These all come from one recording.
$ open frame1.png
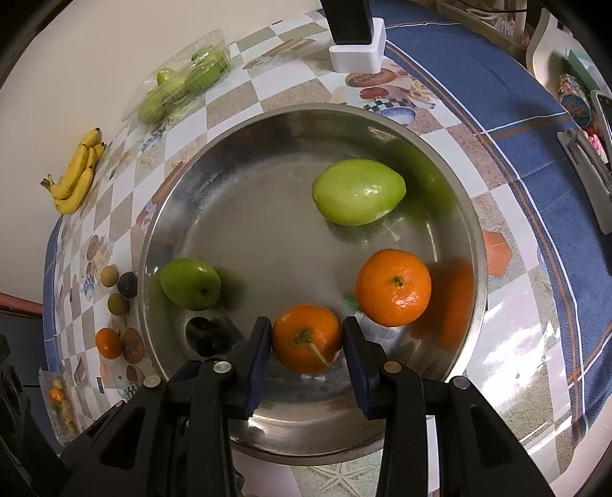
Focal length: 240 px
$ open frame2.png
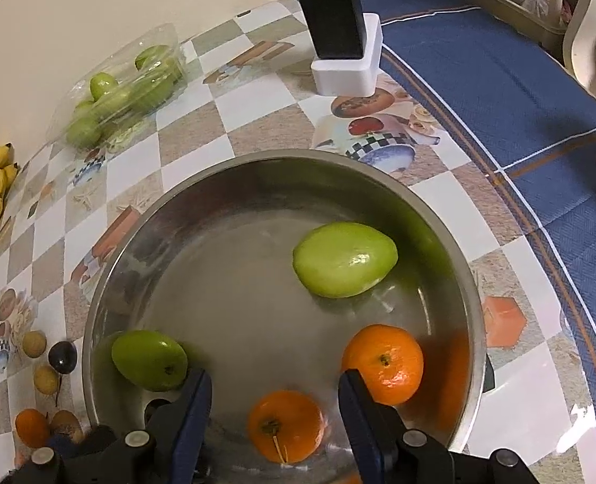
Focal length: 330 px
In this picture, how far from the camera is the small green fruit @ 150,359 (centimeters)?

In camera coordinates, the small green fruit @ 150,359 has a depth of 16.2 cm.

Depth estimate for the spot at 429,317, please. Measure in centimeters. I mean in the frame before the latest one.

The spot at 429,317 appears at a camera distance of 11.6 cm.

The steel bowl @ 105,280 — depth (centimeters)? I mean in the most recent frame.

In camera coordinates, the steel bowl @ 105,280 has a depth of 19.4 cm.

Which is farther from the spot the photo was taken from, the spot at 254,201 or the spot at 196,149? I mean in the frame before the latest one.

Comparing the spot at 196,149 and the spot at 254,201, the more distant object is the spot at 196,149.

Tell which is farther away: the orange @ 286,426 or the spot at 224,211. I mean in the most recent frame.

Ranking the orange @ 286,426 and the spot at 224,211 by depth, the farther comes out as the spot at 224,211.

